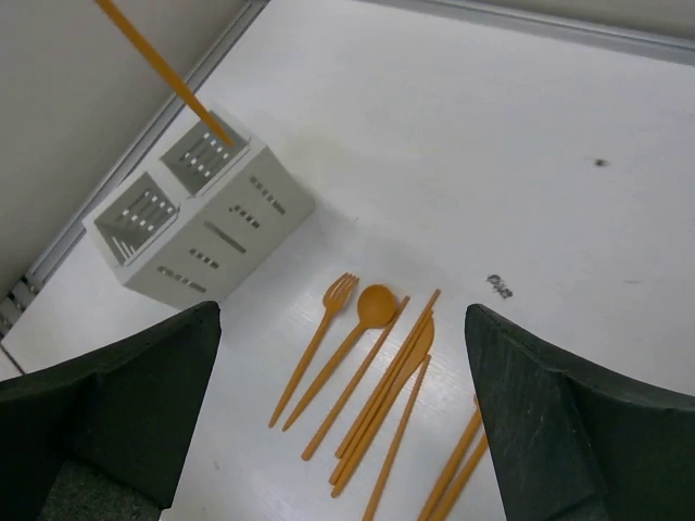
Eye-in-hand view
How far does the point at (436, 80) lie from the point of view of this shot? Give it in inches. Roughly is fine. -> The depth is 21 inches.
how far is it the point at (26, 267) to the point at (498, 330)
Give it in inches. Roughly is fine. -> My estimate is 31 inches.
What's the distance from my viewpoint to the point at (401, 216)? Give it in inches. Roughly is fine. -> That's 19 inches.
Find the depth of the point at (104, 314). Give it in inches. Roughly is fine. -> 22 inches from the camera.
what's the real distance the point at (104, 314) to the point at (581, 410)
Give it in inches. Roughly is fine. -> That's roughly 24 inches.
